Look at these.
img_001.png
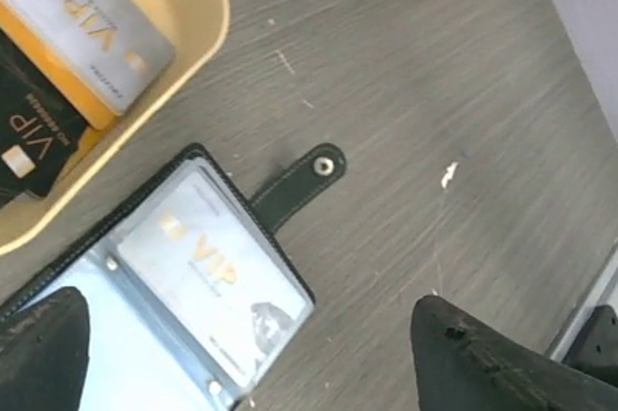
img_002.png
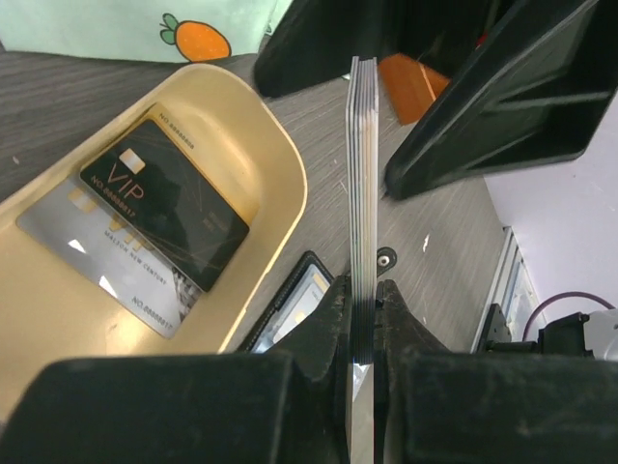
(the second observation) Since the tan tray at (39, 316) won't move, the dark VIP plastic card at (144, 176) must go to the left in the image to meet it.
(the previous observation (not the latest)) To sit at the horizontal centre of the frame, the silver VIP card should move right.
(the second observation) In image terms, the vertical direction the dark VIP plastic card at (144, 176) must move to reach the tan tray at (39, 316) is down.
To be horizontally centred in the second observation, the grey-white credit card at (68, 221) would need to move right.
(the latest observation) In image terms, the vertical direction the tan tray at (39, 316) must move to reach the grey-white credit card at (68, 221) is up.
